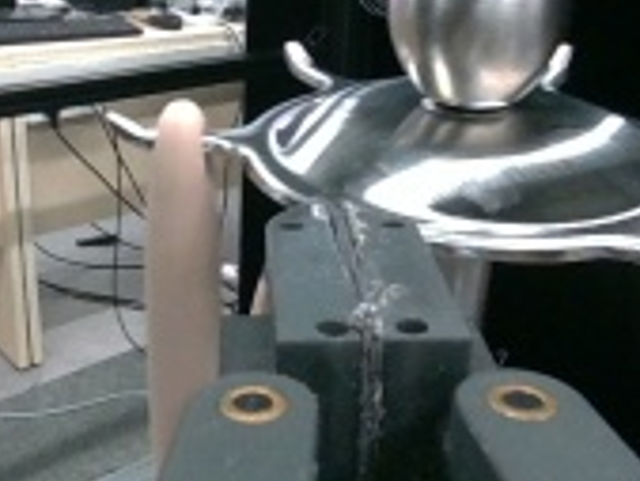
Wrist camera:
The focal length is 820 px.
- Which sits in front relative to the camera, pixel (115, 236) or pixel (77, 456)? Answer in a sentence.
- Pixel (77, 456) is closer.
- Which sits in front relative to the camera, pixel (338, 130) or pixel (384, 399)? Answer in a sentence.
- Pixel (384, 399) is closer.
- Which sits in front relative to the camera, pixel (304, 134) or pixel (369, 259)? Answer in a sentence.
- Pixel (369, 259) is closer.
